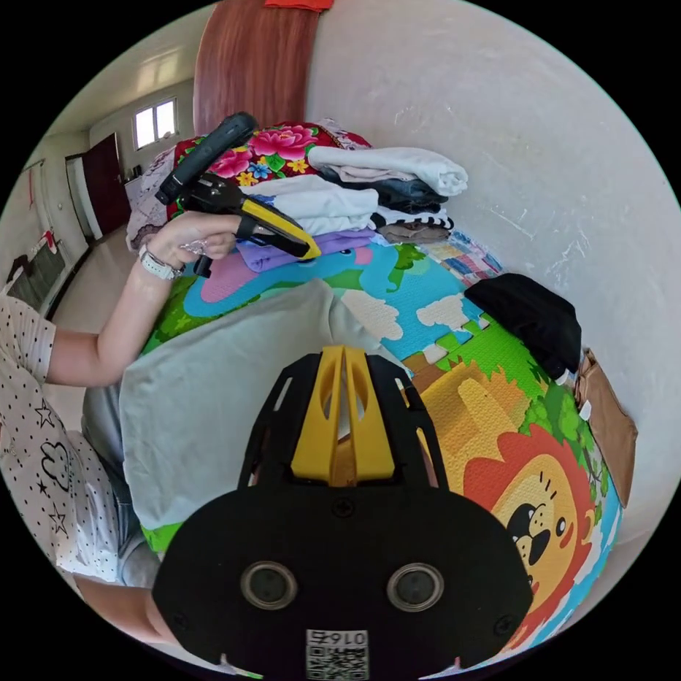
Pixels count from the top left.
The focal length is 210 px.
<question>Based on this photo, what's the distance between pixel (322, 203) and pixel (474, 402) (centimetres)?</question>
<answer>Roughly 51 cm</answer>
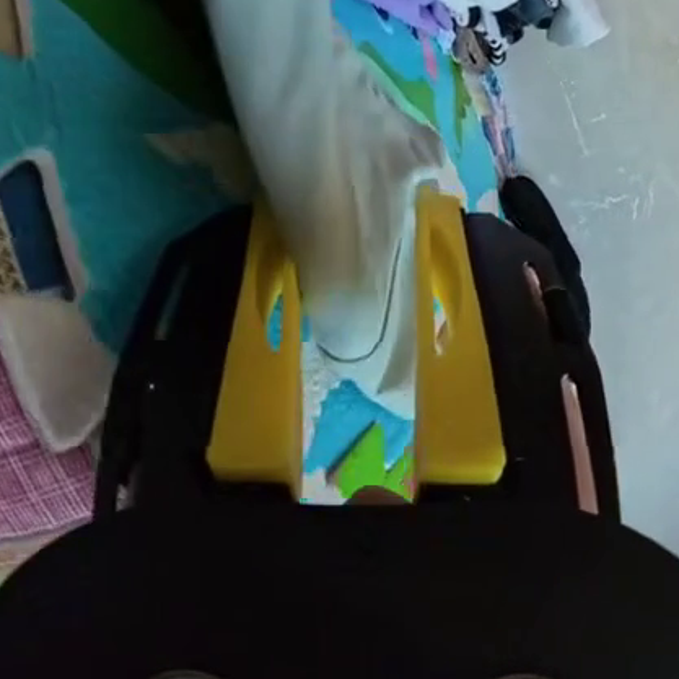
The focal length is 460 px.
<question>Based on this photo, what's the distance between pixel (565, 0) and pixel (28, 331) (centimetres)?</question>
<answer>Roughly 86 cm</answer>
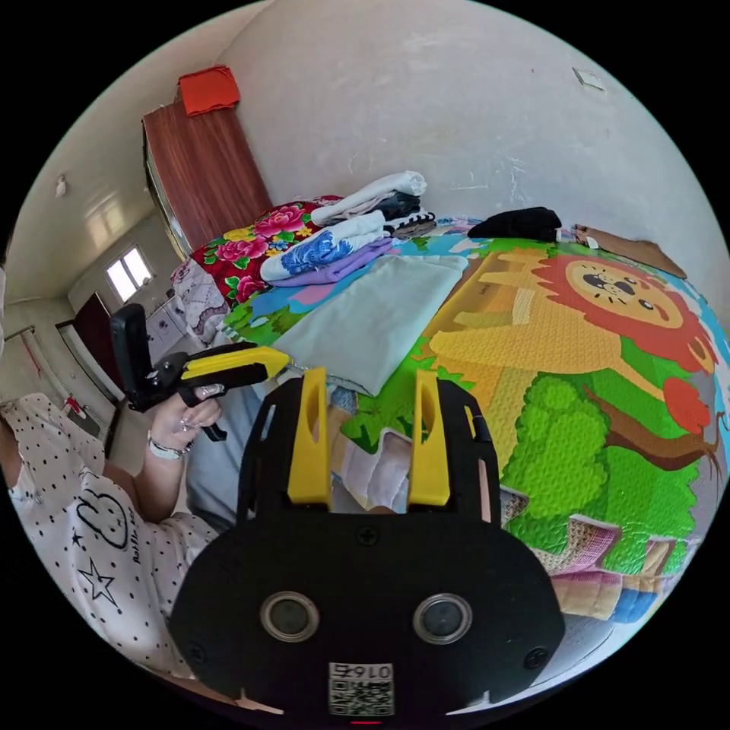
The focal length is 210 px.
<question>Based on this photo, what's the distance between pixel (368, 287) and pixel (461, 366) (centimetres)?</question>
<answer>Roughly 31 cm</answer>
